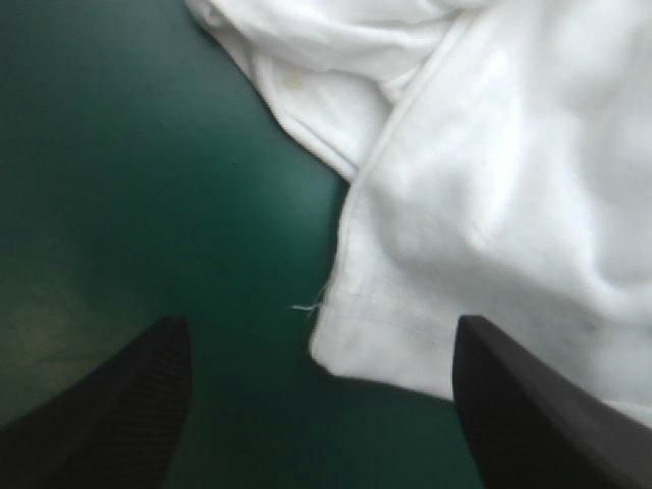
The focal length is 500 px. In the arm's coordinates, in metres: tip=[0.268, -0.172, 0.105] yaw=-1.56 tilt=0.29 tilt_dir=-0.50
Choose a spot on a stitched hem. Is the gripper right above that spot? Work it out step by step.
Stitched hem: at (392, 306)
Spot straight below the gripper: (312, 314)
Gap right in the image ≈ 0.024 m
Gap up in the image ≈ 0.002 m
Image right, in the arm's axes = (cos(yaw), sin(yaw)) = (cos(-1.56), sin(-1.56)) = (0.011, -1.000)
Image up, in the arm's axes = (-sin(yaw), cos(yaw)) = (1.000, 0.011)
Move = gap right × image right + gap up × image up = 0.024 × (0.011, -1.000) + 0.002 × (1.000, 0.011) = (0.002, -0.024) m
Target = tip + move = (0.268, -0.172) + (0.002, -0.024) = (0.270, -0.196) m
Length of the move = √(0.002² + (-0.024)²) = 0.024 m
Lined up (within 0.02 m)? 0.024 ≥ 0.02, so no
